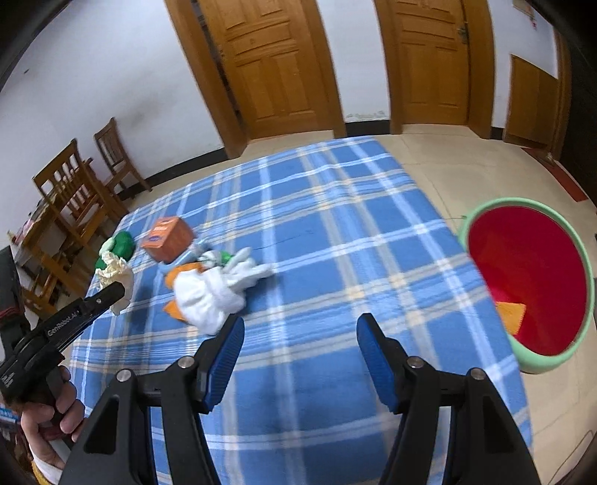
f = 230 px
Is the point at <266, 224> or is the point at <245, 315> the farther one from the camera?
point at <266, 224>
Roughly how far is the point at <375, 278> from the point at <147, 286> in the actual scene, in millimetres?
270
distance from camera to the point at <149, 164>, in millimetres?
1768
